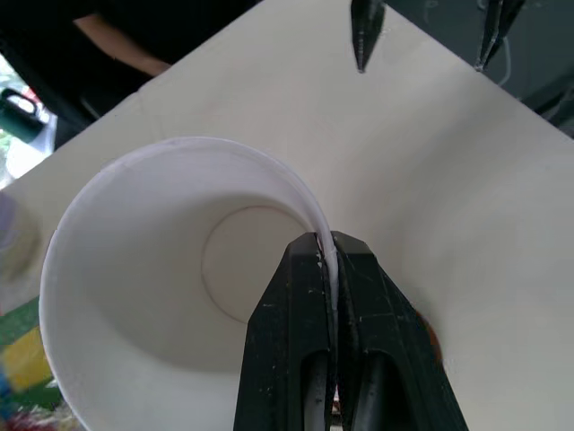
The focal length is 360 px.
**What's the depth to the spot at (x=448, y=352)? Use cm.**
Approximately 26.4 centimetres.

**Length of the straight line joining the spot at (x=167, y=417) and the spot at (x=448, y=352)? Use cm.**
About 23.5 centimetres.

**What depth would a depth sensor at the camera report for the spot at (x=4, y=221)? Use cm.**
Looks like 46.9 centimetres.

**Along the viewing direction, how far away is the spot at (x=340, y=335)? Use cm.**
Roughly 6.8 centimetres from the viewpoint.

**If I'm looking through this camera, how far away is the spot at (x=167, y=417)? Use cm.**
It's roughly 9.3 centimetres from the lens.

